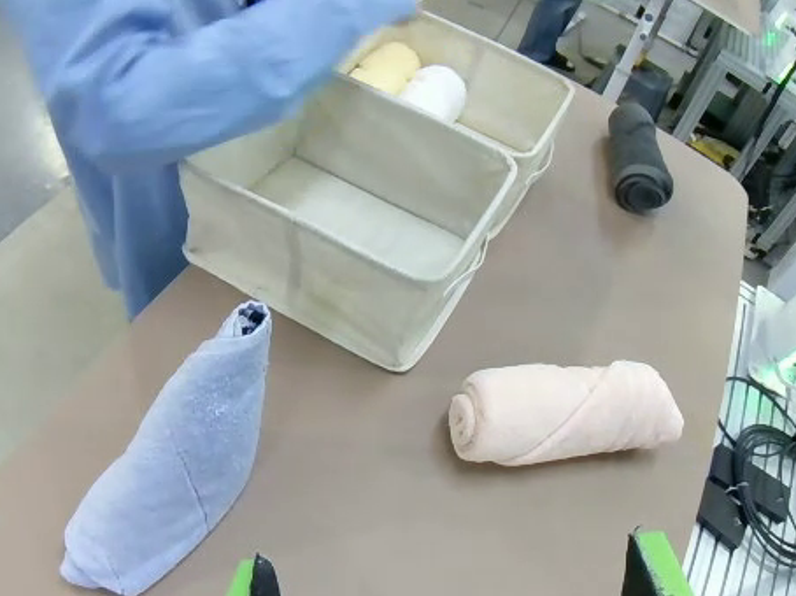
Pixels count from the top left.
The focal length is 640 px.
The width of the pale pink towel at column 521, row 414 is 8.5 cm.
